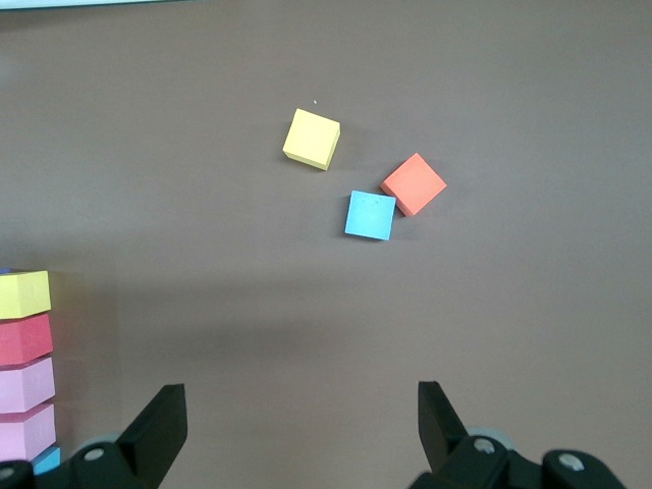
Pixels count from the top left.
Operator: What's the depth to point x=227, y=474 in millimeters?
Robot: Approx. 621 mm.
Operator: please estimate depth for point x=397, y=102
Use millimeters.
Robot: Approx. 587 mm.
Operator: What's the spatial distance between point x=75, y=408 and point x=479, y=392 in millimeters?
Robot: Approx. 638 mm.
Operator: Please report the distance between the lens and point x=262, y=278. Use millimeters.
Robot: Approx. 606 mm.
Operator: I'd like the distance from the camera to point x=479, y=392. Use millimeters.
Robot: Approx. 600 mm.
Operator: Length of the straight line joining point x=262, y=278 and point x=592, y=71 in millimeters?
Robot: Approx. 578 mm.
